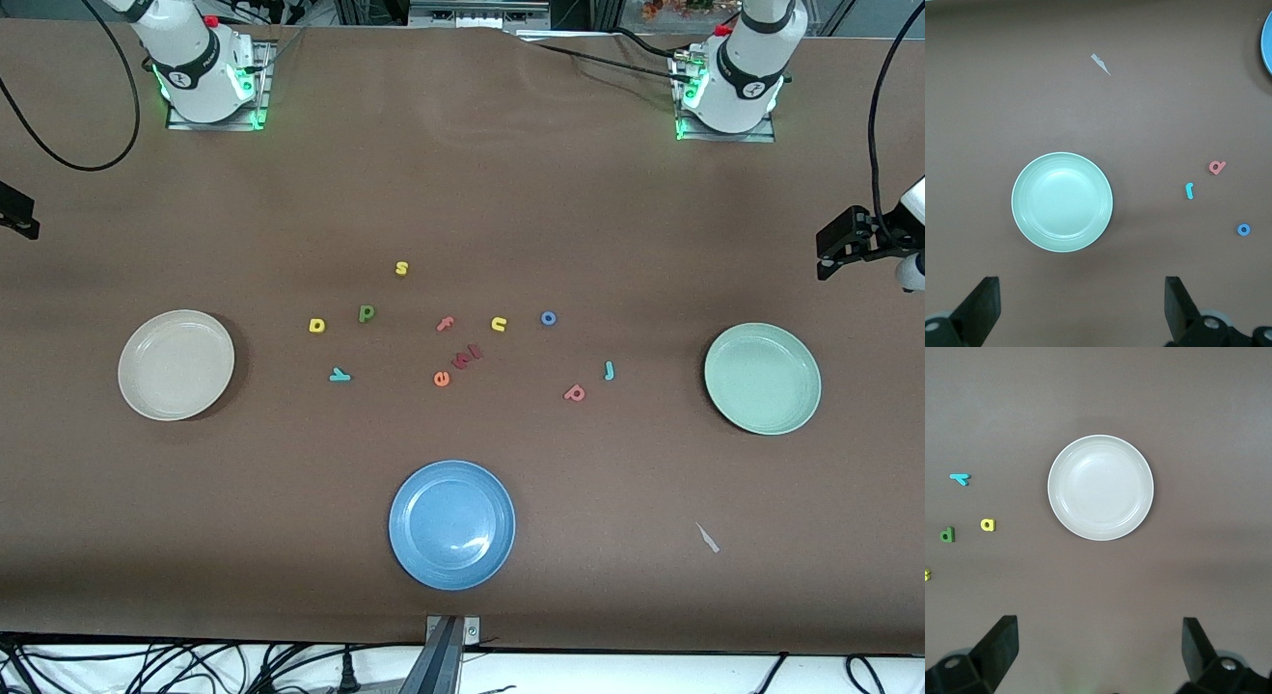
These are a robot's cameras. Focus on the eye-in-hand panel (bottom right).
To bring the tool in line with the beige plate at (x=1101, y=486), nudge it left.
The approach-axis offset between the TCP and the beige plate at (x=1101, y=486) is 39.2cm.
